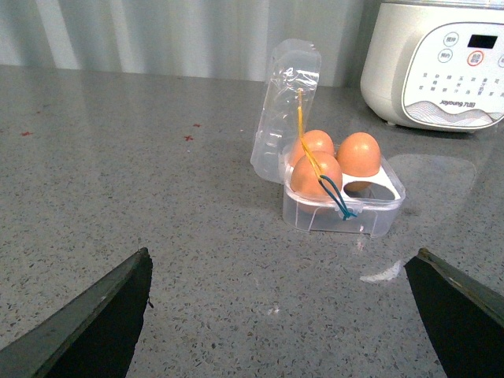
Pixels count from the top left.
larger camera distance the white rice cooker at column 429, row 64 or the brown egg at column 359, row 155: The white rice cooker.
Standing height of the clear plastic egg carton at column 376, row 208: 3cm.
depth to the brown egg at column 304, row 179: 26cm.
